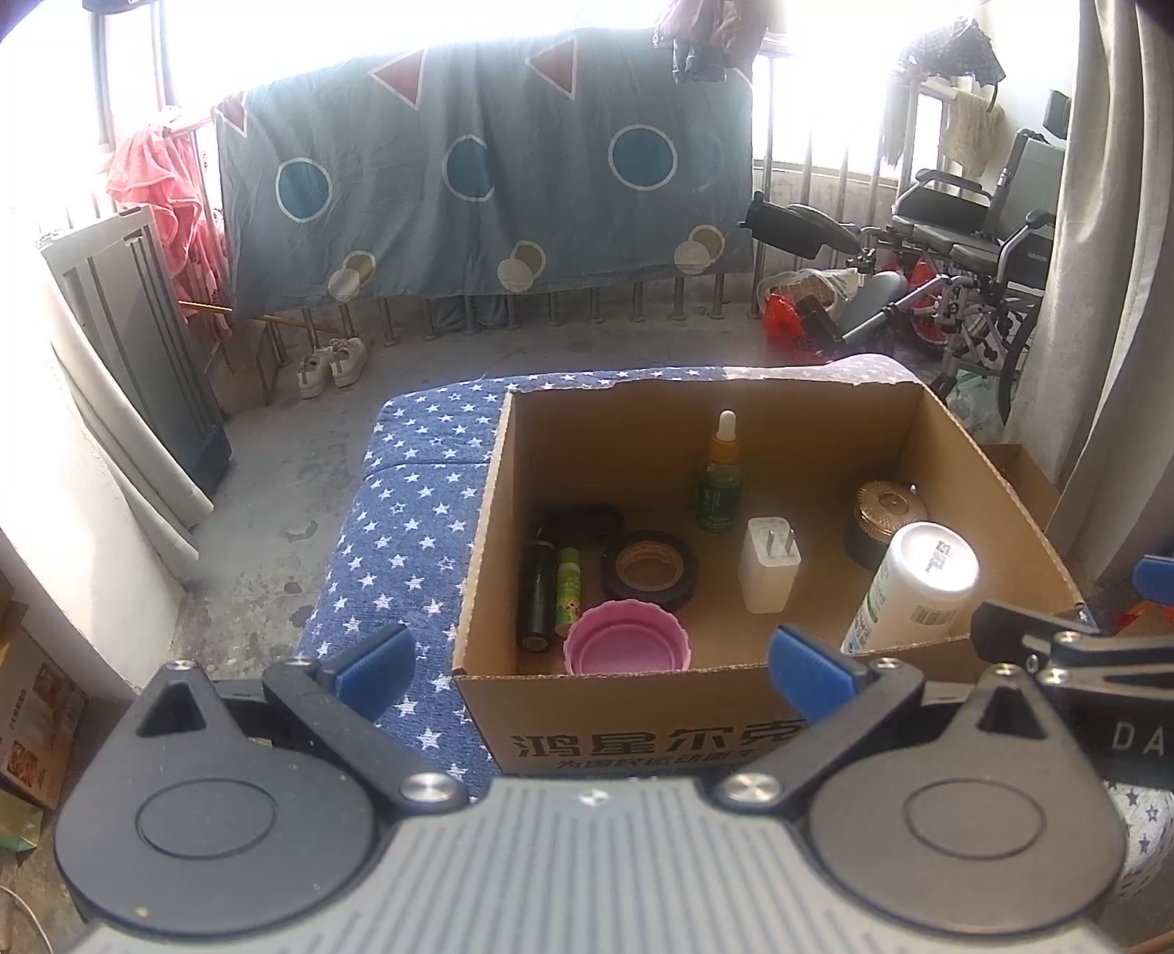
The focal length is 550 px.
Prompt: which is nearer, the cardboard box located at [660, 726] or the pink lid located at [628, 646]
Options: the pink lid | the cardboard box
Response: the cardboard box

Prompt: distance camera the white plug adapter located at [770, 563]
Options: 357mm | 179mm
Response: 357mm

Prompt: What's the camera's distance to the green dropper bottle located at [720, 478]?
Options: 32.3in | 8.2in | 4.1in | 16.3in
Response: 16.3in

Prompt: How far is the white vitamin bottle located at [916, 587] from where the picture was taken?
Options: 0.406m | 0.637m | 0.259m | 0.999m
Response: 0.259m

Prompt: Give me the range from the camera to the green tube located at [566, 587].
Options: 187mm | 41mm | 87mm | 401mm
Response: 401mm

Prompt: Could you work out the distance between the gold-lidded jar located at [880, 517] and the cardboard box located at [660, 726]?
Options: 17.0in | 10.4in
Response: 10.4in

